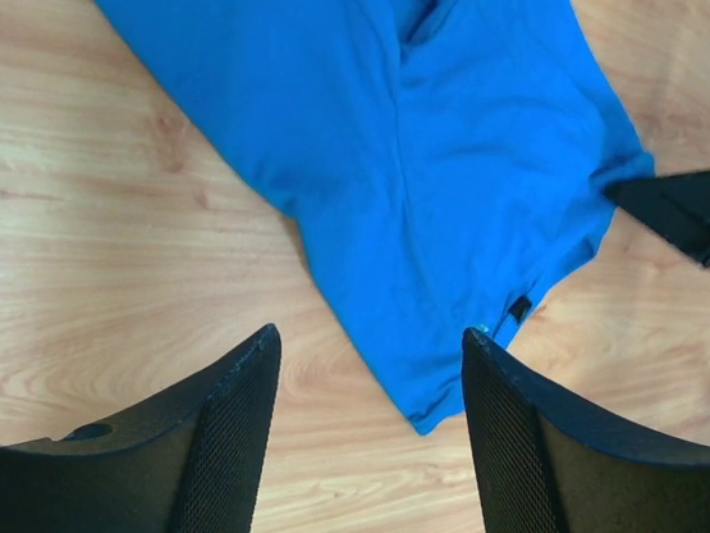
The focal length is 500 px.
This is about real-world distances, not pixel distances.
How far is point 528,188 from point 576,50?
97 millimetres

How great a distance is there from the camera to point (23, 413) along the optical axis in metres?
0.220

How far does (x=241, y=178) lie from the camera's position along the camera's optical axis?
244 mm

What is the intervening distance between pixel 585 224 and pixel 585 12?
0.473 feet

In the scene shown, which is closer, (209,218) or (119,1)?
(119,1)

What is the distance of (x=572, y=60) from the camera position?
32.7 centimetres

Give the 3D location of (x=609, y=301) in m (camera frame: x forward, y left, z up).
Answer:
(0.418, -0.218, -0.030)

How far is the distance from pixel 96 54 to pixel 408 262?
0.186m

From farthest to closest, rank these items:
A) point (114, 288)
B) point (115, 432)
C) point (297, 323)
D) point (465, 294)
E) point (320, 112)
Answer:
point (465, 294), point (297, 323), point (320, 112), point (114, 288), point (115, 432)

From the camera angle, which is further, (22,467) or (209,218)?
(209,218)

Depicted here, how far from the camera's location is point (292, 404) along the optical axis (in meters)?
0.286

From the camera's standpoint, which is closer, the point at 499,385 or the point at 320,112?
the point at 499,385

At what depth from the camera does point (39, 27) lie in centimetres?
19.4

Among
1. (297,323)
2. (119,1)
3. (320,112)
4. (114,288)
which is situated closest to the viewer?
(119,1)

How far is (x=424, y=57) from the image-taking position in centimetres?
27.2

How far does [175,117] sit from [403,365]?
0.193m

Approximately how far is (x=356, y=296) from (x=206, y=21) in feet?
0.511

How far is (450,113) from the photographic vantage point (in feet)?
0.948

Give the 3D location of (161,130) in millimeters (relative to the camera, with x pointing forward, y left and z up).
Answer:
(222, 85, 60)

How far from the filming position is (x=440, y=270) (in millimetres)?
314

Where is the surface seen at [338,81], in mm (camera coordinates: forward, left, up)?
(252, 8, 93)

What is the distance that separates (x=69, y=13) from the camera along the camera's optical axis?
198 millimetres

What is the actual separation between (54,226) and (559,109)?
301 mm
